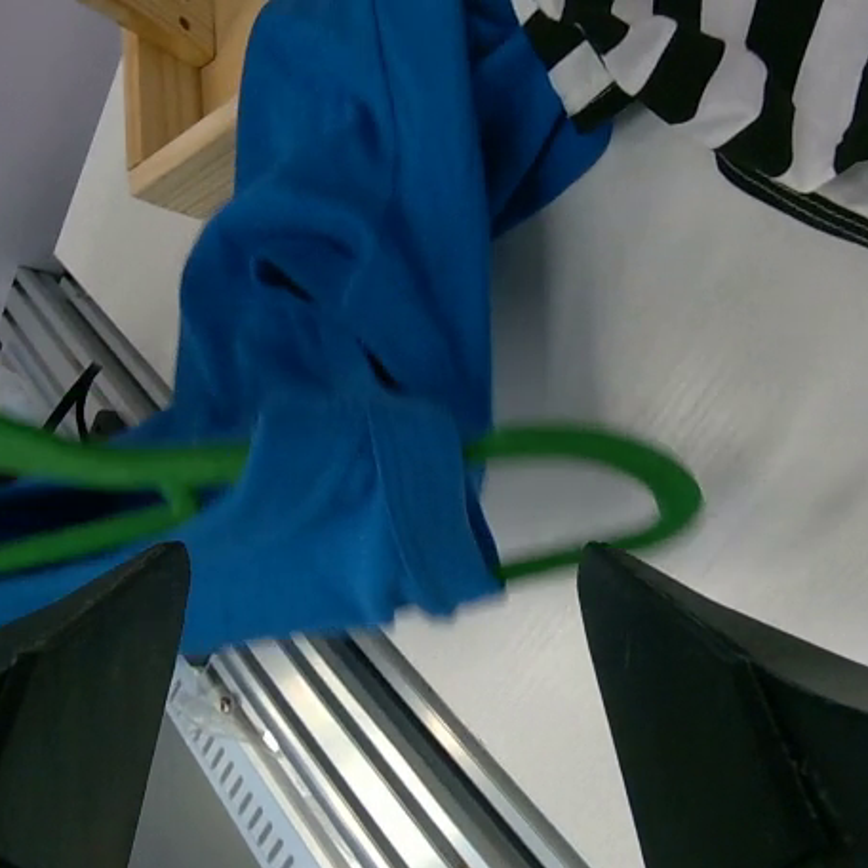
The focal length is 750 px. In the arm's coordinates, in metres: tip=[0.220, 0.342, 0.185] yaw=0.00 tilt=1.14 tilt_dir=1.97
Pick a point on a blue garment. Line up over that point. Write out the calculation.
Blue garment: pixel (406, 132)
Spot straight below the gripper: (687, 554)
Offset right in the image ≈ -0.063 m
Offset up in the image ≈ 0.155 m
Image right, in the arm's axes = (cos(yaw), sin(yaw)) = (cos(0.00), sin(0.00)) = (1.000, 0.000)
Image up, in the arm's axes = (-sin(yaw), cos(yaw)) = (0.000, 1.000)
Move = offset right × image right + offset up × image up = -0.063 × (1.000, 0.000) + 0.155 × (0.000, 1.000) = (-0.063, 0.155) m
Goal = tip + move = (0.220, 0.342) + (-0.063, 0.155) = (0.157, 0.497) m
Length of the move = √((-0.063)² + 0.155²) = 0.167 m
Lined up before moving (within 0.02 m)? 0.167 ≥ 0.02, so no
